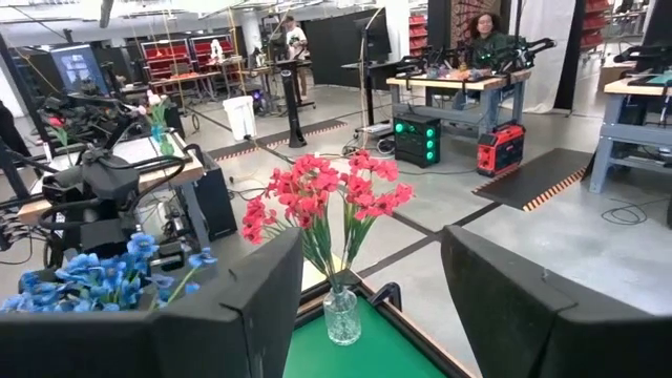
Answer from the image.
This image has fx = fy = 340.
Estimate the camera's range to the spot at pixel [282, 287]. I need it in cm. The depth is 8.5 centimetres.
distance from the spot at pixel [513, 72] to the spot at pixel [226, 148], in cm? Around 368.2 centimetres, point to point.
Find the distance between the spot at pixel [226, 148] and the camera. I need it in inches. Estimated at 191.4 inches.
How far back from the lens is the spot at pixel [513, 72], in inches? The spot at pixel [513, 72] sits about 122.7 inches away.
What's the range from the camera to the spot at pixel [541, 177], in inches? 115.1 inches from the camera.
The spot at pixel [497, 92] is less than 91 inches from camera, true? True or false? false
